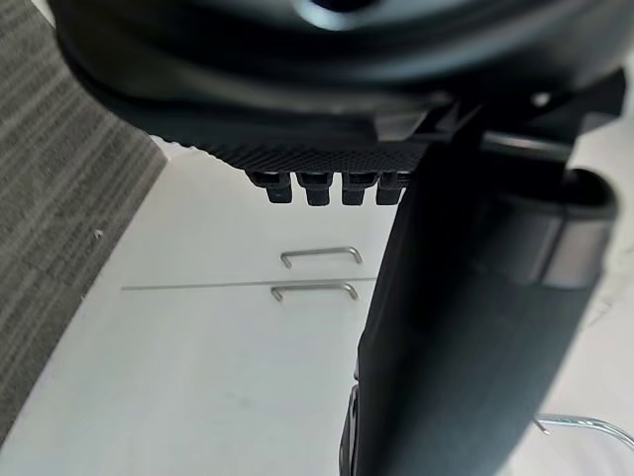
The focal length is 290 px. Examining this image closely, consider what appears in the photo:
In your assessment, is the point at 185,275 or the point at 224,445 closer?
the point at 224,445

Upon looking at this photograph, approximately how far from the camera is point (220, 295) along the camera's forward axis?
0.517m

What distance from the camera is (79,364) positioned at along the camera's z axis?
54.4cm

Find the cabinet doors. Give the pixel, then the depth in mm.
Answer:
(248, 327), 460 mm

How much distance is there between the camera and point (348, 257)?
0.461 metres

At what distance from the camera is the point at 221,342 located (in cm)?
46.3

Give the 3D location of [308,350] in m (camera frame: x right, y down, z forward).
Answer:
(-0.029, 0.133, 0.405)

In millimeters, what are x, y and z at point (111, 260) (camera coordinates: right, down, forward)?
(-503, 17, 687)

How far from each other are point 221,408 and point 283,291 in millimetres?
178

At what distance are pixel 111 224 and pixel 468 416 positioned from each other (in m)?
0.858

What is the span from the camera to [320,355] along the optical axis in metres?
0.396

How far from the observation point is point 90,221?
2.190 feet

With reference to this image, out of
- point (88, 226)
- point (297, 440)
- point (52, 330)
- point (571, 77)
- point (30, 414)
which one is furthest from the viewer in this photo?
point (88, 226)

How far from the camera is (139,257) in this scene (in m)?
0.658

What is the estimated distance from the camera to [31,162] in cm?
57.0

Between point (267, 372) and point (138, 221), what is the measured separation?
0.563 meters

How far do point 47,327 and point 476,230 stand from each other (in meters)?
0.798
